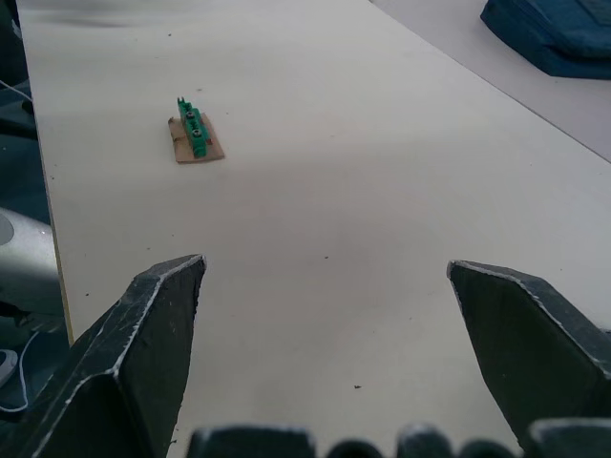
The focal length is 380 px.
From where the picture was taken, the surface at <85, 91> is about 0.280 meters away.
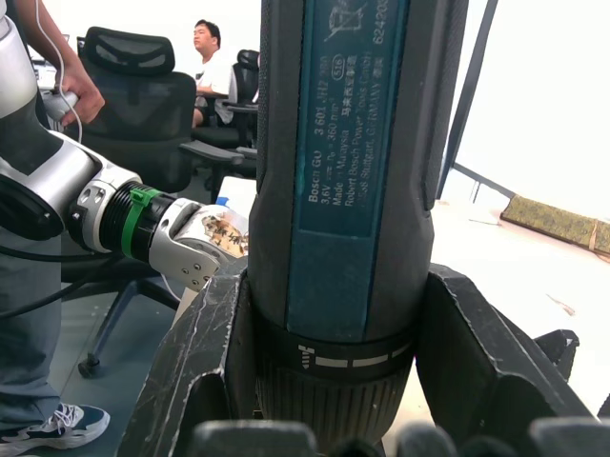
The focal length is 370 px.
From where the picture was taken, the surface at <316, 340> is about 0.071 meters away.
